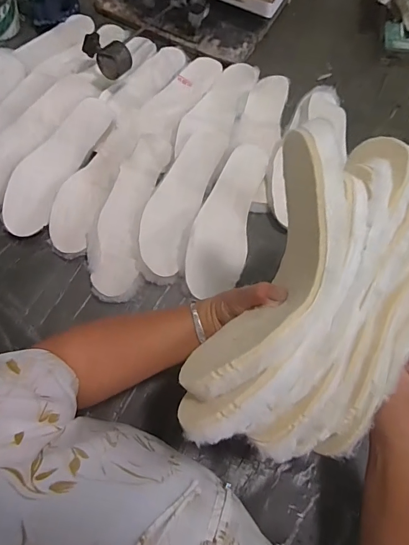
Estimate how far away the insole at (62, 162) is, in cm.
63.0
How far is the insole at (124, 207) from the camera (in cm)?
59.8
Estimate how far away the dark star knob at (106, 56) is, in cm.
64.5
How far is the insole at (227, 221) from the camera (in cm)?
58.8
